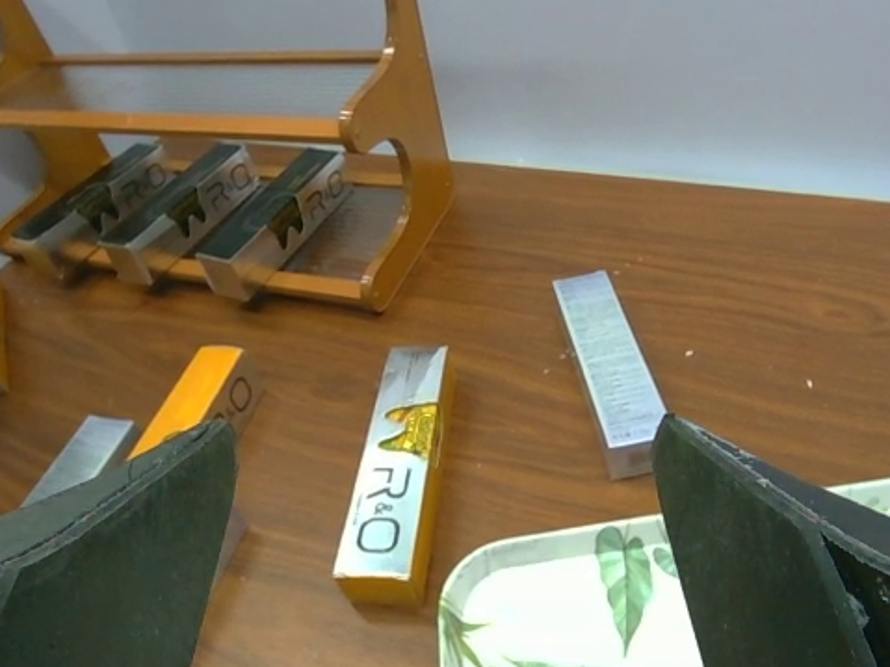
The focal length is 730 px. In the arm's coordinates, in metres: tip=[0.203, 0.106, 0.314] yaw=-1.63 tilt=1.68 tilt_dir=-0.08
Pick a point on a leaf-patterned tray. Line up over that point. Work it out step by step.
Leaf-patterned tray: pixel (560, 623)
Spot straight below the gripper: below the image
Offset right in the image ~ 0.009 m
Offset up in the image ~ 0.099 m
Image right, in the arm's axes = (cos(yaw), sin(yaw)) = (cos(-1.63), sin(-1.63)) = (-0.059, -0.998)
Image up, in the arm's axes = (-sin(yaw), cos(yaw)) = (0.998, -0.059)
Move = offset right * image right + offset up * image up = 0.009 * (-0.059, -0.998) + 0.099 * (0.998, -0.059) = (0.098, -0.015) m
Goal = tip + move = (0.203, 0.106) + (0.098, -0.015) = (0.301, 0.091) m
Length of the move = sqrt(0.098**2 + (-0.015)**2) = 0.099 m
Lined up before moving (within 0.02 m)? 0.099 >= 0.02, so no
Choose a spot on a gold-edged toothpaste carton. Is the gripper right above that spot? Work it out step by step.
Gold-edged toothpaste carton: pixel (383, 556)
Spot straight below the gripper: below the image
Offset right in the image ~ -0.089 m
Offset up in the image ~ 0.131 m
Image right, in the arm's axes = (cos(yaw), sin(yaw)) = (cos(-1.63), sin(-1.63)) = (-0.059, -0.998)
Image up, in the arm's axes = (-sin(yaw), cos(yaw)) = (0.998, -0.059)
Move = offset right * image right + offset up * image up = -0.089 * (-0.059, -0.998) + 0.131 * (0.998, -0.059) = (0.136, 0.081) m
Goal = tip + move = (0.203, 0.106) + (0.136, 0.081) = (0.339, 0.187) m
Length of the move = sqrt(0.136**2 + 0.081**2) = 0.158 m
Lined up (within 0.02 m)? 0.158 >= 0.02, so no
